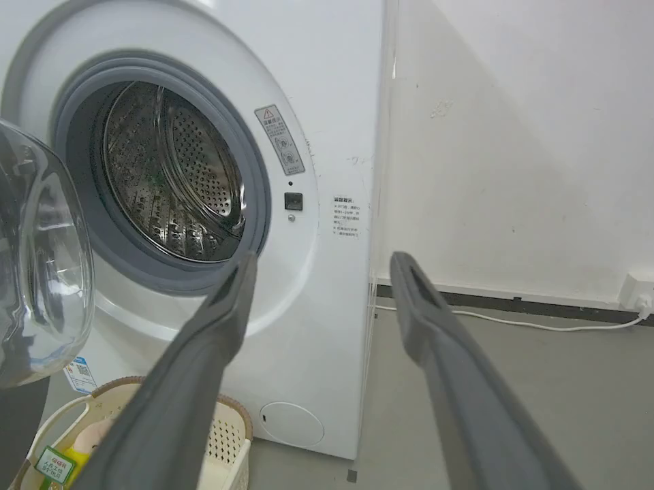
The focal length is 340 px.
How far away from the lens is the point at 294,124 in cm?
36.3

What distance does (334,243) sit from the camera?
1.294 feet

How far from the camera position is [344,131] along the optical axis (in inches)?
13.33

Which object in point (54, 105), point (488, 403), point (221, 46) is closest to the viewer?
point (488, 403)

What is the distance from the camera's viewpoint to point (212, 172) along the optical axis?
80.5 cm

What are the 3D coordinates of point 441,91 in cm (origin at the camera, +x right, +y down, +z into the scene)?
(25.9, -35.2, 76.8)

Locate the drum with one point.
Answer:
[172, 176]

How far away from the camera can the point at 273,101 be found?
14.10 inches

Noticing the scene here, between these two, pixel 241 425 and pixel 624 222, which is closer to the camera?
pixel 241 425

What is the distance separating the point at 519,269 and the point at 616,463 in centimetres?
46.1

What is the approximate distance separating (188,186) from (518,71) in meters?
0.81

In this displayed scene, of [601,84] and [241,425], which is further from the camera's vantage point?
[601,84]

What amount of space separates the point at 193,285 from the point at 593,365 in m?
0.91

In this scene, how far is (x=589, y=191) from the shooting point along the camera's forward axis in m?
0.80

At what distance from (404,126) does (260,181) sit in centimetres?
53.9

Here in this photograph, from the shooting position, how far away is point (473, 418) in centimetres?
6.2

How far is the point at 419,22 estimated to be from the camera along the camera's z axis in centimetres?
71.1

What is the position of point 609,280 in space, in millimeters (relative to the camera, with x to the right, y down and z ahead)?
(734, 93, 881)
